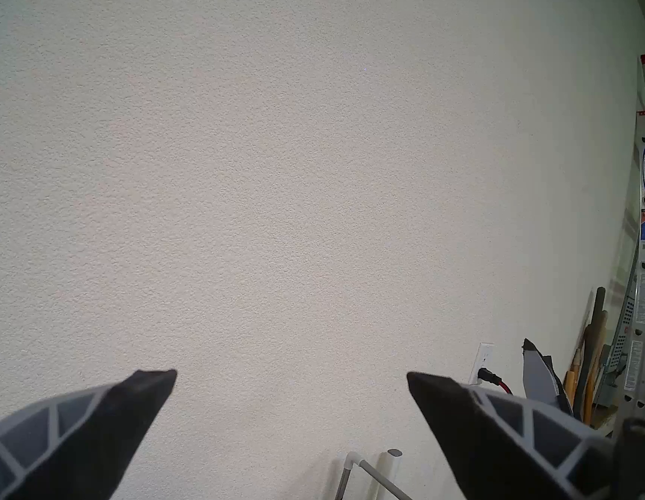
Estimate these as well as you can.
What is the depth value of pixel (542,80)?
35.7 inches
What is the depth value of pixel (566,247)?
45.3 inches
What is the depth value of pixel (563,107)?
39.5 inches
